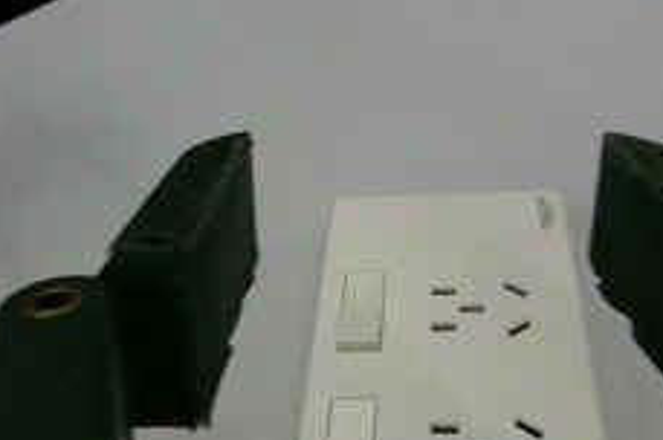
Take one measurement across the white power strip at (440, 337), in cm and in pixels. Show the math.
True size ≈ 8.2 cm
Edge pixels: (317, 337), (583, 337)
Size in the image = 583 − 317 = 266 px
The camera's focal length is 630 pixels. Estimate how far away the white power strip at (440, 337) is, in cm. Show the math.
Distance from the camera = focal length × true size ÷ size in the image = 630 × 8.2 ÷ 266 = 19.4 cm
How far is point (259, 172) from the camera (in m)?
0.292
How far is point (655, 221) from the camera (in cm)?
8.5
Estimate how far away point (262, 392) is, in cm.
21.6
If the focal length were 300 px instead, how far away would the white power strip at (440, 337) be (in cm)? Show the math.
Distance from the camera = focal length × true size ÷ size in the image = 300 × 8.2 ÷ 266 = 9.2 cm
